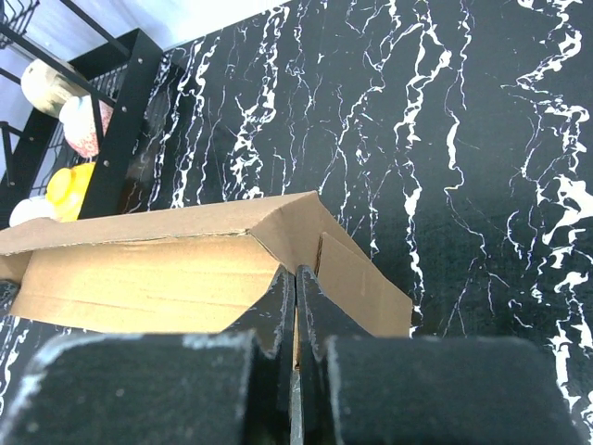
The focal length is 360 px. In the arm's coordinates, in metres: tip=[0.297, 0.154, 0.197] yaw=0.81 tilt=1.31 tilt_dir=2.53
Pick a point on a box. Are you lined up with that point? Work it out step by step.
Box: pixel (139, 278)
Where the gripper would land if lowered vertically: (340, 294)
Gap right in the image ~ -0.140 m
Gap up in the image ~ 0.023 m
Image right, in the arm's axes = (cos(yaw), sin(yaw)) = (cos(0.81), sin(0.81)) = (0.689, 0.724)
Image up, in the arm's axes = (-sin(yaw), cos(yaw)) = (-0.724, 0.689)
Move = gap right * image right + gap up * image up = -0.140 * (0.689, 0.724) + 0.023 * (-0.724, 0.689) = (-0.113, -0.086) m
New position = tip + move = (0.297, 0.154) + (-0.113, -0.086) = (0.184, 0.068) m
Length of the move = sqrt((-0.113)**2 + (-0.086)**2) = 0.142 m
Lined up (within 0.02 m)? 0.142 >= 0.02, so no
